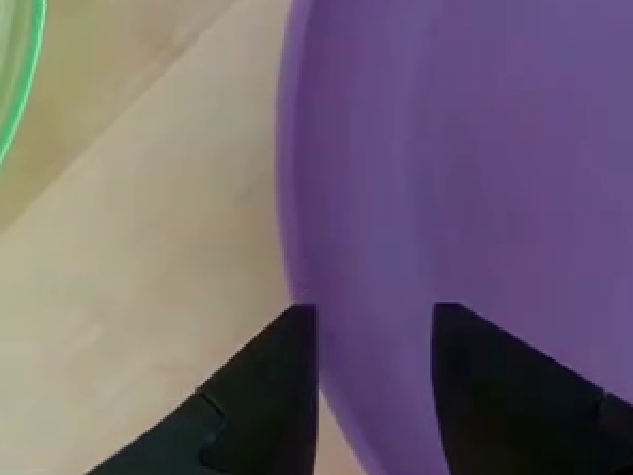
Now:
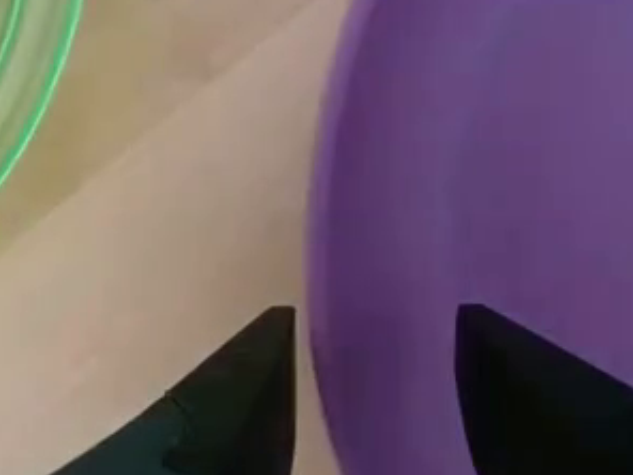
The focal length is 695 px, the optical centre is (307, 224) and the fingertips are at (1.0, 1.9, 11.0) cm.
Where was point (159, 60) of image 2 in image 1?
[125, 41]
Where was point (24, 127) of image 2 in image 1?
[9, 118]
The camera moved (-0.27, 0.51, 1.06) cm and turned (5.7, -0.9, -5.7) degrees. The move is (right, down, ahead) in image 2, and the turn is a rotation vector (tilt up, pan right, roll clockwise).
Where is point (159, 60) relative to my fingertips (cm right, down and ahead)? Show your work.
Match in image 1: (125, 41)
Lens distortion: small
Without the rotation = (125, 41) rotated by (-5.7, 0.9, 5.7) degrees = (156, 98)
Shift in y = 98 - 60 = 38 px
Pixels from centre = 98 - 224 = -126 px
Depth = (focal length · move down - pixels from centre · move ahead) / shift = (695 · 0.51 - (-126) · 1.06) / 38 = (354.45 - (-133.56)) / 38 = 488.01 / 38 = 12.8 cm
Right of the camera = (x - centre x) · depth / focal length = (159 - 307) · 12.8 / 695 = -2.7 cm
Down from the camera = (y - centre y) · depth / focal length = (60 - 224) · 12.8 / 695 = -3.0 cm
Offset = (right, down, depth) - fingertips = (-2.7, -3.0, 12.8) - (1.0, 1.9, 11.0) = (-3.7, -4.9, 1.8) cm
Between the fingers? no
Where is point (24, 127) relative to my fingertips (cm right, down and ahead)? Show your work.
Match in image 1: (9, 118)
Lens distortion: small
Without the rotation = (9, 118) rotated by (-5.7, 0.9, 5.7) degrees = (34, 160)
Shift in y = 160 - 127 = 33 px
Pixels from centre = 160 - 224 = -64 px
Depth = (focal length · move down - pixels from centre · move ahead) / shift = (695 · 0.51 - (-64) · 1.06) / 33 = (354.45 - (-67.84)) / 33 = 422.29 / 33 = 12.8 cm
Right of the camera = (x - centre x) · depth / focal length = (24 - 307) · 12.8 / 695 = -5.2 cm
Down from the camera = (y - centre y) · depth / focal length = (127 - 224) · 12.8 / 695 = -1.8 cm
Offset = (right, down, depth) - fingertips = (-5.2, -1.8, 12.8) - (1.0, 1.9, 11.0) = (-6.2, -3.7, 1.8) cm
Between the fingers? no
